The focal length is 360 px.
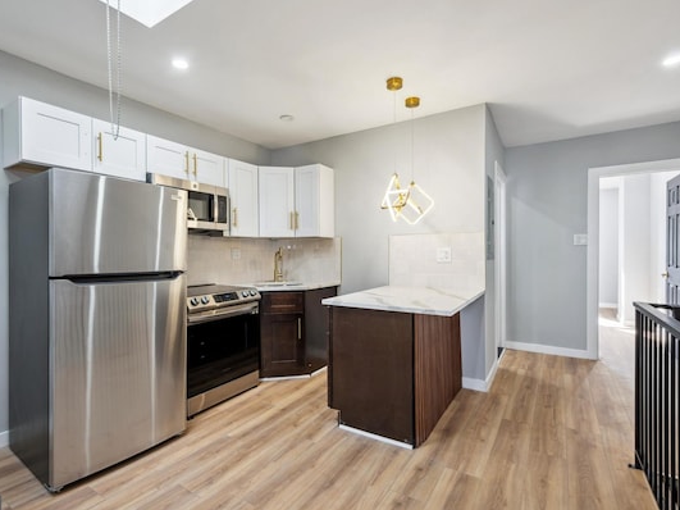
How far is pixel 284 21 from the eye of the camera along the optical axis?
6.48 feet

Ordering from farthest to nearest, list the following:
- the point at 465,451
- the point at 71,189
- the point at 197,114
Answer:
the point at 197,114 → the point at 465,451 → the point at 71,189

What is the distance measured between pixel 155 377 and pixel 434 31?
2660 millimetres

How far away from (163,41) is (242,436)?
255 centimetres

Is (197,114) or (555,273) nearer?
(197,114)

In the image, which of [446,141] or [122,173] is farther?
[446,141]

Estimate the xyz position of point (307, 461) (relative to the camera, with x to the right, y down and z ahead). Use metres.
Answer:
(-0.19, 1.20, 2.09)

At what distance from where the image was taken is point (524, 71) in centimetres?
261

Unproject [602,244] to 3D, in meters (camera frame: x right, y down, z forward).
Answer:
(5.20, -0.22, 7.40)

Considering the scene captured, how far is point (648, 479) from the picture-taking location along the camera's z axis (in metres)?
1.97

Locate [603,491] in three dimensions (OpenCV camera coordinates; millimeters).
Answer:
(1323, 1189, 1892)

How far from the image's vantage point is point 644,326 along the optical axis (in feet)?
6.75

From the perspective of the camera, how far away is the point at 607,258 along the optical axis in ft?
24.3

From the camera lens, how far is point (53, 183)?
1.73 meters

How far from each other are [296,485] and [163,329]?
119 cm

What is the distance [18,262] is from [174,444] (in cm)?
147

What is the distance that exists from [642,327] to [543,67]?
5.89ft

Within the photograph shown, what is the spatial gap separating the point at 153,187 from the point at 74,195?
1.41 ft

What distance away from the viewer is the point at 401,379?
2252 millimetres

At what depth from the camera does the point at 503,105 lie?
320 centimetres

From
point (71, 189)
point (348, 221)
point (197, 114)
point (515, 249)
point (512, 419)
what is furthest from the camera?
point (515, 249)

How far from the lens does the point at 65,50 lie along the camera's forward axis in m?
2.17

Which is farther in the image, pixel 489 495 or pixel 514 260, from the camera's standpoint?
pixel 514 260
